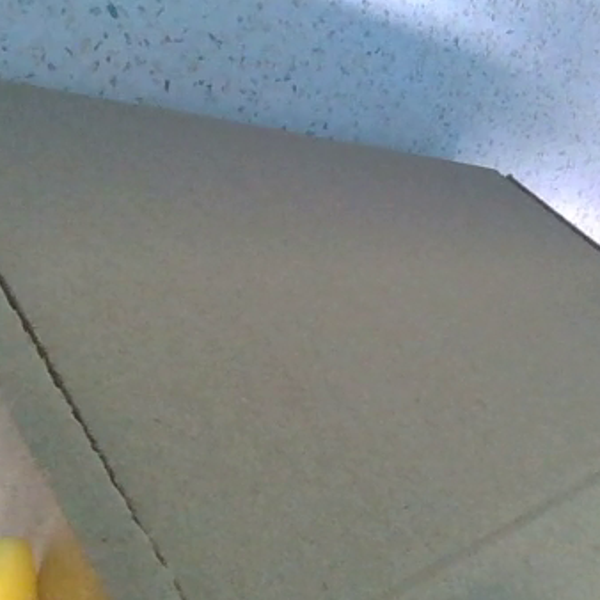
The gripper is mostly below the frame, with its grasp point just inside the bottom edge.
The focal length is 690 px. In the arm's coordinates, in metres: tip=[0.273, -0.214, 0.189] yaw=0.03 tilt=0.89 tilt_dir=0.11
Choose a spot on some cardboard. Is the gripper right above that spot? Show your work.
Cardboard: at (331, 428)
Going straight down, the gripper lands at: (278, 516)
Offset right in the picture ≈ 0.026 m
Offset up in the picture ≈ -0.002 m
Picture right, in the arm's axes = (cos(yaw), sin(yaw)) = (cos(0.03), sin(0.03)) = (1.000, 0.030)
Picture up, in the arm's axes = (-sin(yaw), cos(yaw)) = (-0.030, 1.000)
Move = offset right * picture right + offset up * picture up = 0.026 * (1.000, 0.030) + (-0.002) * (-0.030, 1.000) = (0.026, -0.001) m
Goal = tip + move = (0.273, -0.214) + (0.026, -0.001) = (0.299, -0.215) m
Length of the move = sqrt(0.026^2 + (-0.001)^2) = 0.026 m
Lined up (within 0.02 m)? 0.026 >= 0.02, so no
